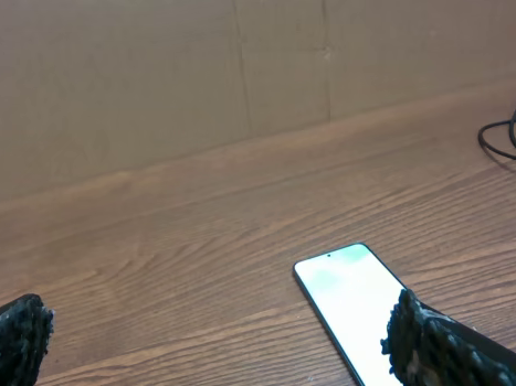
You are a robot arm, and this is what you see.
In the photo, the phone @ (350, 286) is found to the right of the gripper.
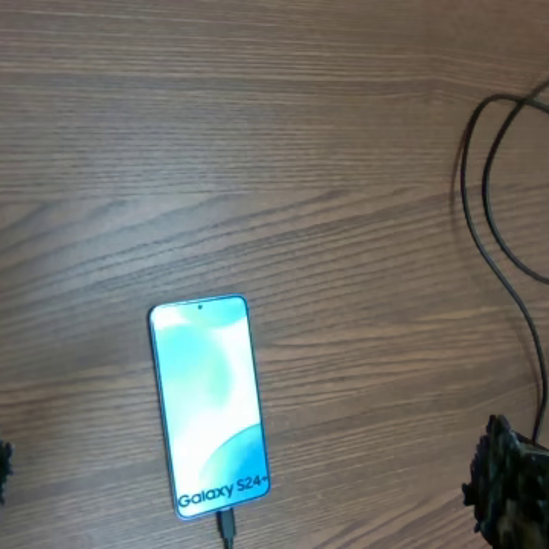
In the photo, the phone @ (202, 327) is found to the left of the gripper.
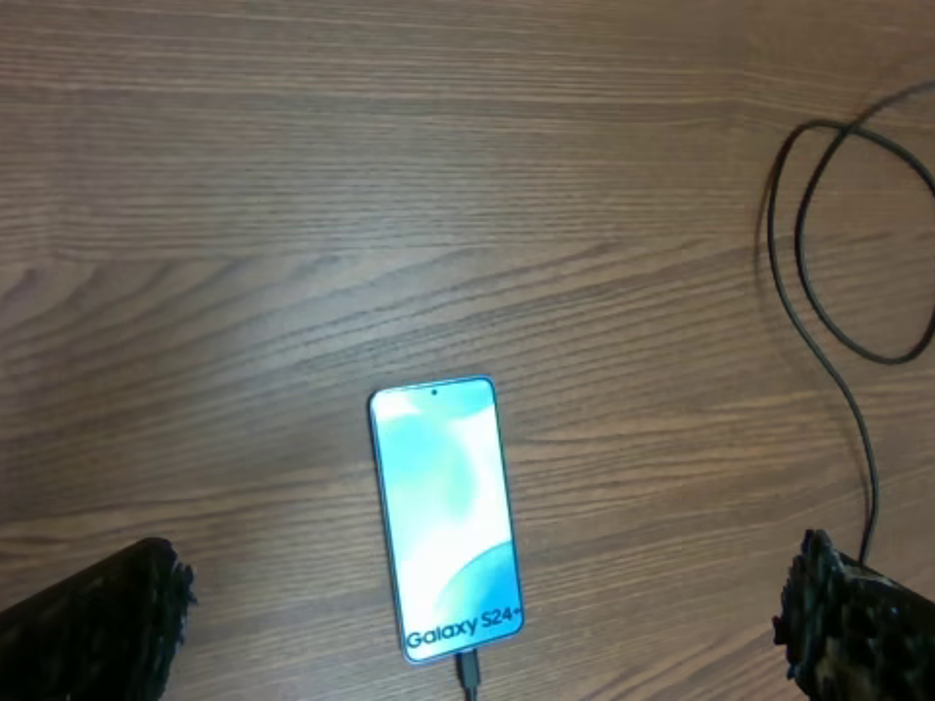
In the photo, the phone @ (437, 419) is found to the left of the gripper.
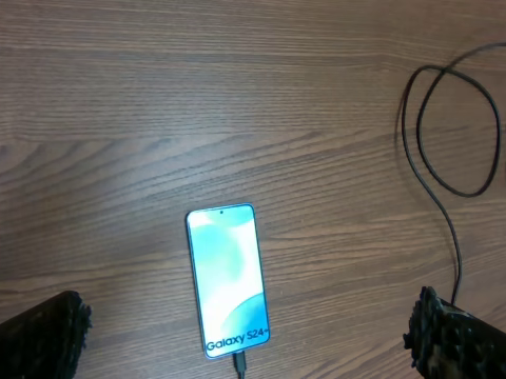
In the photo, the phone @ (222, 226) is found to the left of the gripper.
